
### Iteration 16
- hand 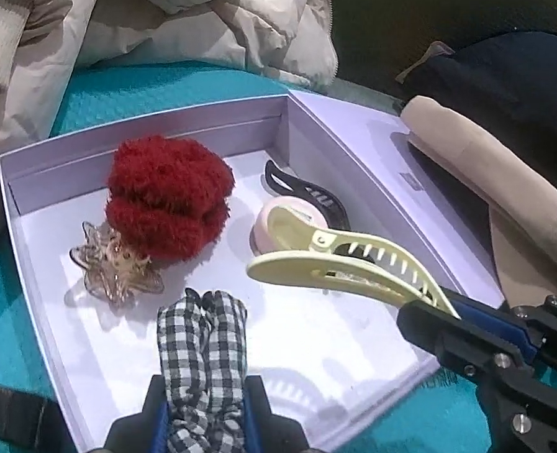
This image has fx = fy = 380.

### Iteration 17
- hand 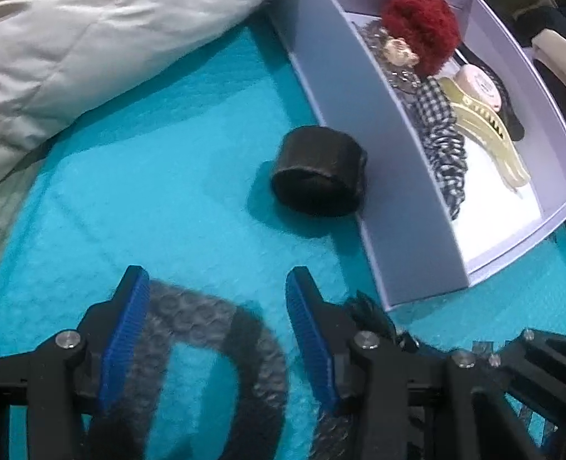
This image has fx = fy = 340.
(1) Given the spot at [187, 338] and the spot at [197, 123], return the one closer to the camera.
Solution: the spot at [187, 338]
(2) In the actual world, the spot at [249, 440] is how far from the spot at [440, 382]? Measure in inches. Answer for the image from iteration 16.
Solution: around 8.1 inches
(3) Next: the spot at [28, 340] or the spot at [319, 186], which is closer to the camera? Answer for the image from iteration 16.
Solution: the spot at [28, 340]
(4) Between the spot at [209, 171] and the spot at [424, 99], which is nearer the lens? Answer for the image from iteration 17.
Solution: the spot at [209, 171]
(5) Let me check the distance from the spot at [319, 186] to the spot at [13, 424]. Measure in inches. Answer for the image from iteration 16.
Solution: around 9.9 inches
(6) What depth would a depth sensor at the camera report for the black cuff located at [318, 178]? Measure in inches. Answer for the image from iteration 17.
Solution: around 5.6 inches
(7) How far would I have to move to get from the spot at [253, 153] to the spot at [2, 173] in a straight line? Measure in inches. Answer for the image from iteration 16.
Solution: around 8.0 inches
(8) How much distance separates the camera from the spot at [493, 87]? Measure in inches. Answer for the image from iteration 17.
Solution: around 9.8 inches
